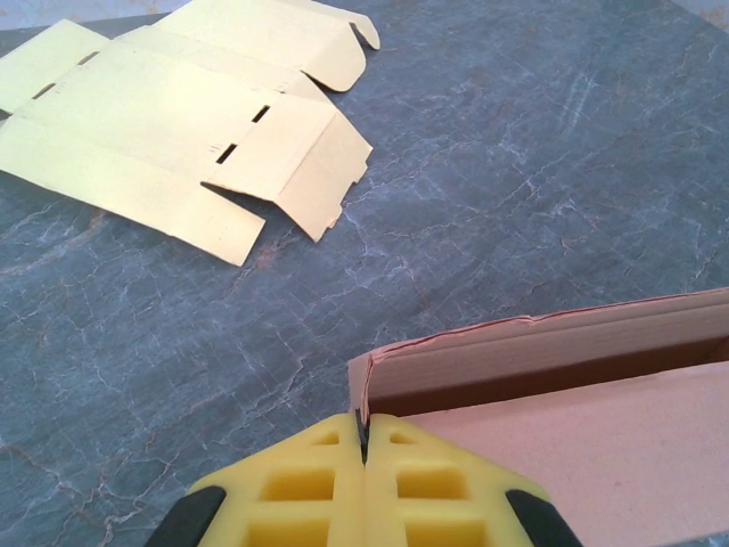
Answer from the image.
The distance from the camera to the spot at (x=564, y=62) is 0.44m.
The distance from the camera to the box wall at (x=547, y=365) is 0.13m.
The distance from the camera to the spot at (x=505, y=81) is 0.41m.
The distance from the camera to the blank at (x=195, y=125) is 0.30m.
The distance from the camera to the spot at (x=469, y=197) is 0.31m.
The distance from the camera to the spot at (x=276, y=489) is 0.07m.
